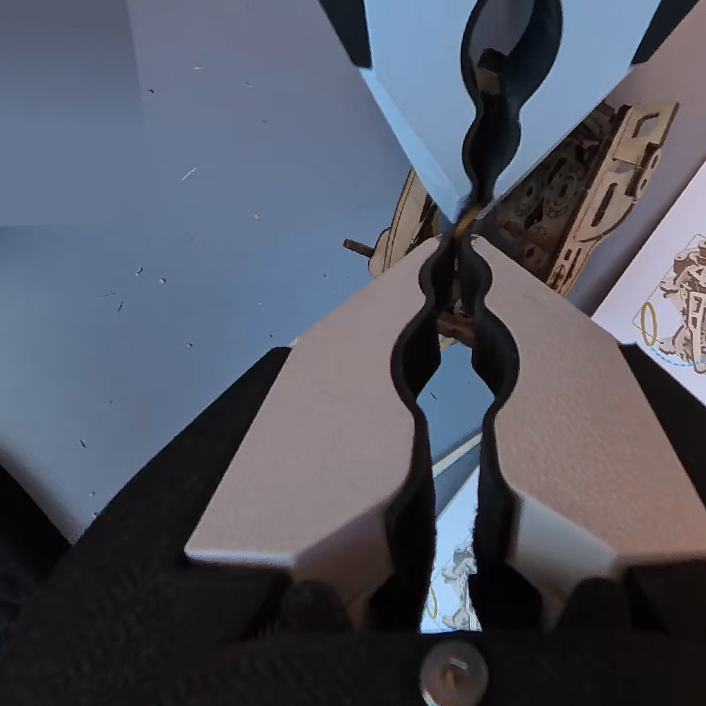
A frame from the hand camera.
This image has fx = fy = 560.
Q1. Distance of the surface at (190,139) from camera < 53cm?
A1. Yes.

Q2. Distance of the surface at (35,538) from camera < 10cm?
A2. No.

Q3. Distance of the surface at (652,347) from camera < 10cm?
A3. No.

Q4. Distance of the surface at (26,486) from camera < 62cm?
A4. Yes.

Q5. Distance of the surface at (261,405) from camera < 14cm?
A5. Yes.

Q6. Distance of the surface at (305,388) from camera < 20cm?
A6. Yes.

